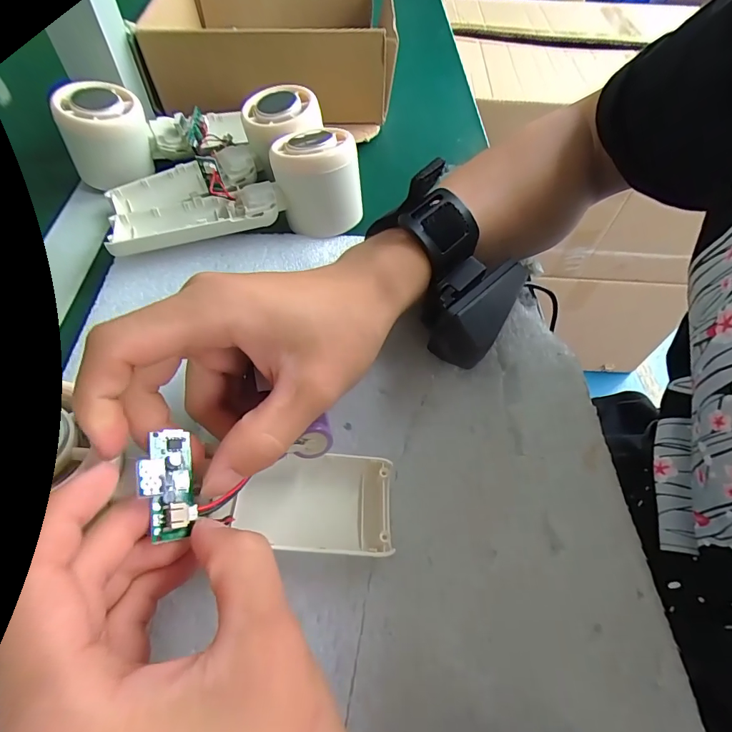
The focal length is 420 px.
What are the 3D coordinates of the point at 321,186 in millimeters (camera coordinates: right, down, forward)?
(-28, -114, 269)

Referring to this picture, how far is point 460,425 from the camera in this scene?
21.8 centimetres

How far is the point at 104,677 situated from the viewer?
0.093 metres

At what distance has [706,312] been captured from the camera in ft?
0.689

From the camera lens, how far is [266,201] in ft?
0.890

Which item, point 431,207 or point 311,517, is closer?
point 311,517

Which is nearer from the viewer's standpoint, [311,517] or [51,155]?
[311,517]

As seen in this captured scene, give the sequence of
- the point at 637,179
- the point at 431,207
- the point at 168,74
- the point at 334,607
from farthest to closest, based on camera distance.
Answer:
the point at 168,74 → the point at 637,179 → the point at 431,207 → the point at 334,607

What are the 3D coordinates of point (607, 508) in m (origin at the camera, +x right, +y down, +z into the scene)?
(0.111, 0.065, 0.194)

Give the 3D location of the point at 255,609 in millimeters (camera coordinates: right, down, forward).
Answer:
(-31, 68, 118)

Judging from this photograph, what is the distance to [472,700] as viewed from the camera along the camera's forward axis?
156 millimetres

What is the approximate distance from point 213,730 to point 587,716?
0.135m

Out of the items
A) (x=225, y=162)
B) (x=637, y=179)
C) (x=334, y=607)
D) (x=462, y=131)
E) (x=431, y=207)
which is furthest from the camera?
(x=462, y=131)

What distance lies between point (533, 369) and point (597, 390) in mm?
1051

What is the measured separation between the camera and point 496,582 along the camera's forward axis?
7.02 inches

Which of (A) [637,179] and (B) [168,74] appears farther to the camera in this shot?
(B) [168,74]

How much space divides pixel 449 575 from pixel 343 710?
0.205ft

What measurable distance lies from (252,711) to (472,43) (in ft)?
2.839

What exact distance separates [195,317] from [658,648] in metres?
0.214

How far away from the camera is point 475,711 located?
154mm

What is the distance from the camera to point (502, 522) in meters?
0.191

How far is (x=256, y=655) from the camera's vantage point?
0.358 feet

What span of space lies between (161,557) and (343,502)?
7.5cm
